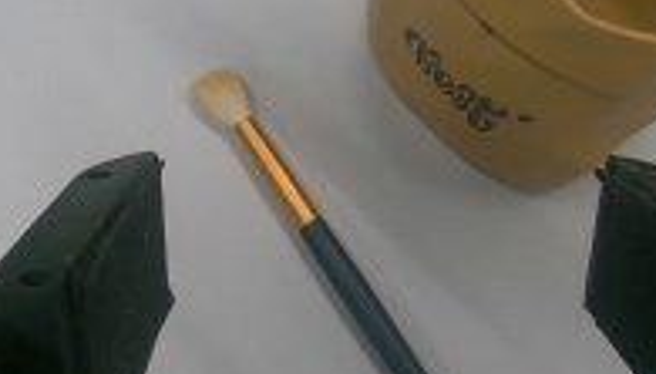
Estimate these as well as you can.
Seen from the camera, pixel (233,277) lies at a depth of 7.6 inches.
The distance from the camera to pixel (297,288) is 7.6 inches.
Between pixel (240,99) and pixel (341,301), the distance is 2.5 inches.
In this photo, of pixel (240,99) and pixel (452,69), the more distant one is pixel (240,99).
